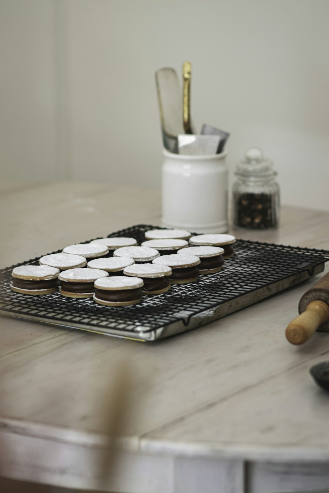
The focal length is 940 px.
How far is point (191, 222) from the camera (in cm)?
156.7
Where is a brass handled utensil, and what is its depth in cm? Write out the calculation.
Position in the image: (187, 97)
Edges: (186, 61), (187, 133)
Size in the image = √((187 - 186)² + (133 - 61)²) = 72 px
Actual size ≈ 12.1 cm
Depth = focal length × actual size / size in the image = 940 × 12.1 / 72 = 158.0 cm
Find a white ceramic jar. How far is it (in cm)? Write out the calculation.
Position in the image: (195, 192)
Edges: (189, 155), (201, 231)
Size in the image = √((201 - 189)² + (231 - 155)²) = 77 px
Actual size ≈ 12.8 cm
Depth = focal length × actual size / size in the image = 940 × 12.8 / 77 = 156.3 cm
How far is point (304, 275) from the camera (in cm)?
129.2
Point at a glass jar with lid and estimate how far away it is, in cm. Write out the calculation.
Position in the image: (255, 193)
Edges: (254, 147), (256, 228)
Size in the image = √((256 - 254)² + (228 - 147)²) = 81 px
Actual size ≈ 13.8 cm
Depth = focal length × actual size / size in the image = 940 × 13.8 / 81 = 160.1 cm
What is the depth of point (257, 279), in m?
1.240
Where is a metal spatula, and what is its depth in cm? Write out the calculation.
Position in the image: (169, 106)
Edges: (166, 67), (173, 152)
Size in the image = √((173 - 166)² + (152 - 67)²) = 85 px
Actual size ≈ 14.6 cm
Depth = focal length × actual size / size in the image = 940 × 14.6 / 85 = 161.5 cm
